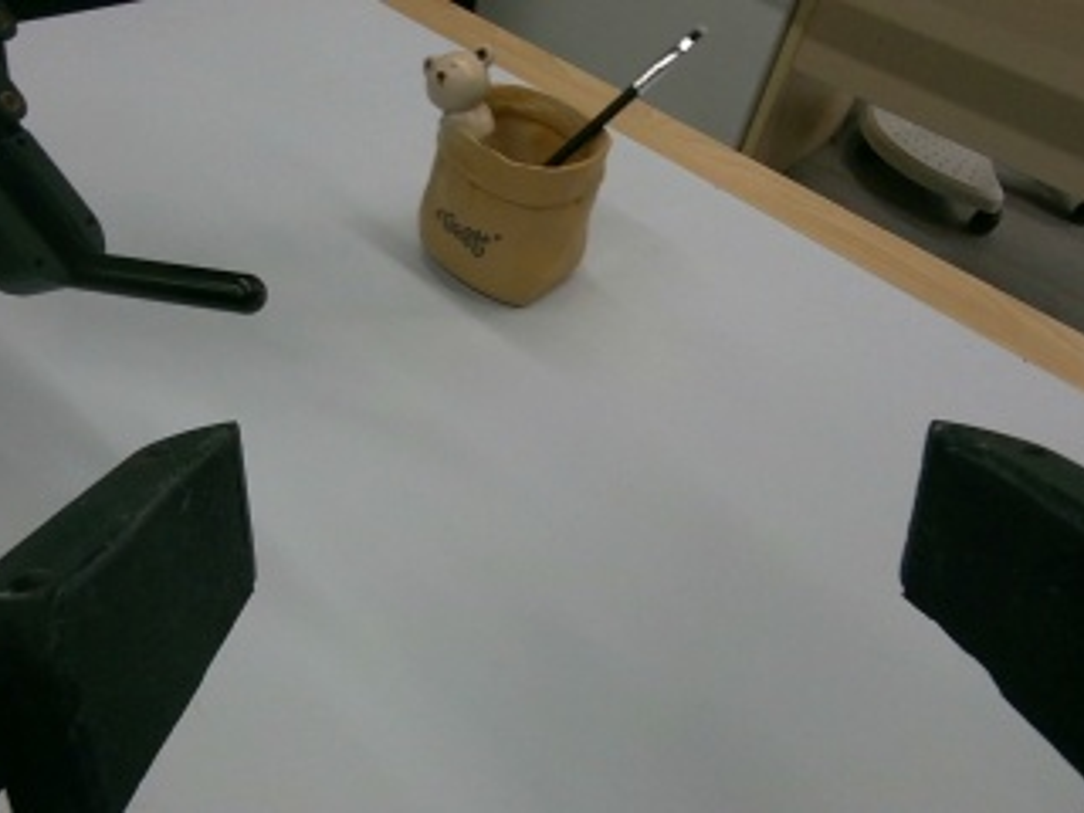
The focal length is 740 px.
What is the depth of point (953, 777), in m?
0.24
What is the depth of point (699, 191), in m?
0.46
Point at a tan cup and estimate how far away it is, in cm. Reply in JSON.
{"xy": [503, 204], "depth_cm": 32.2}
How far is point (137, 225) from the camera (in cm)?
36.3
